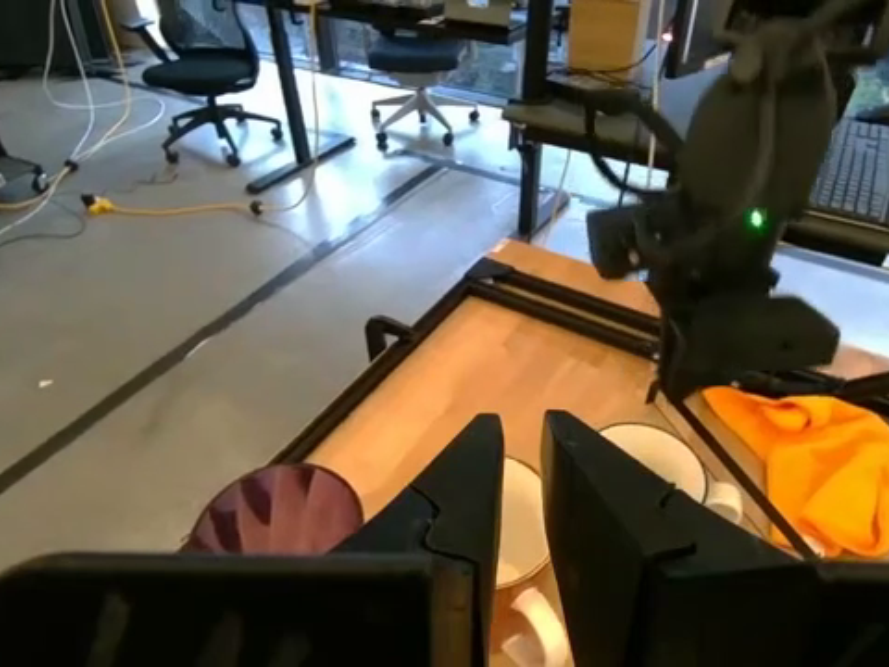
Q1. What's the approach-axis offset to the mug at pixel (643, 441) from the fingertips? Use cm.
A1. 27.6 cm

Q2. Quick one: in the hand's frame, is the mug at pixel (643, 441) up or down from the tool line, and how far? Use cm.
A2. down: 15.6 cm

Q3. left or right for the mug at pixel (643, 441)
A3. right

